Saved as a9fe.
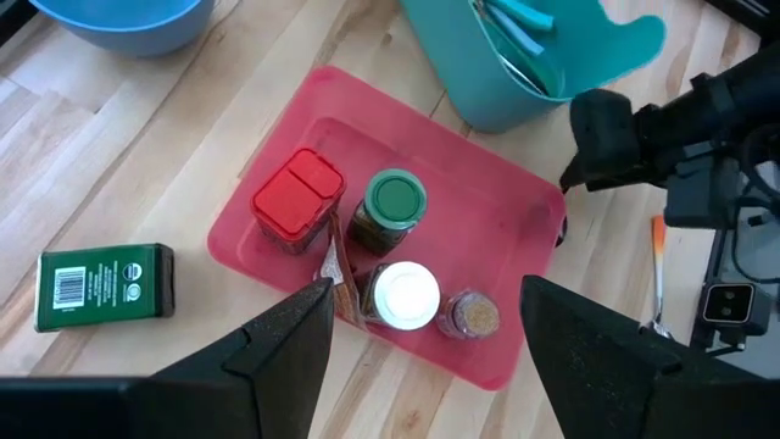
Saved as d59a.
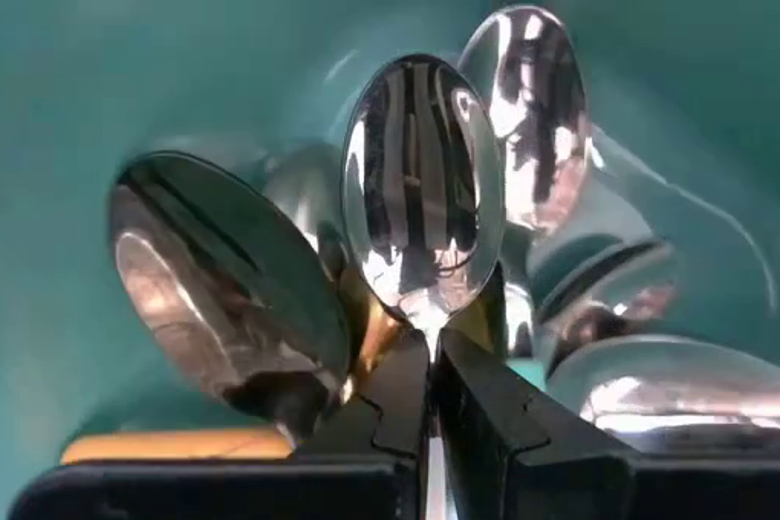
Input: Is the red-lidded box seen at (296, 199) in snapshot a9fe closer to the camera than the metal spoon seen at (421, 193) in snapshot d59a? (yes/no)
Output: No
